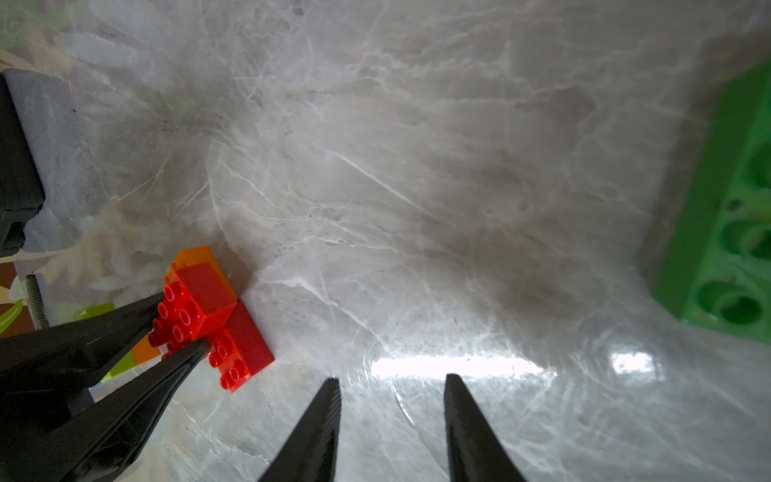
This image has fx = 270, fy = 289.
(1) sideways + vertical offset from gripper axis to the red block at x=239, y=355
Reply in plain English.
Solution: The sideways and vertical offset from the gripper's axis to the red block at x=239, y=355 is 9.7 cm to the left and 5.6 cm down.
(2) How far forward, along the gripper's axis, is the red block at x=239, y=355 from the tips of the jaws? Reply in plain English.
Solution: The axial distance from the jaws to the red block at x=239, y=355 is 6.5 cm.
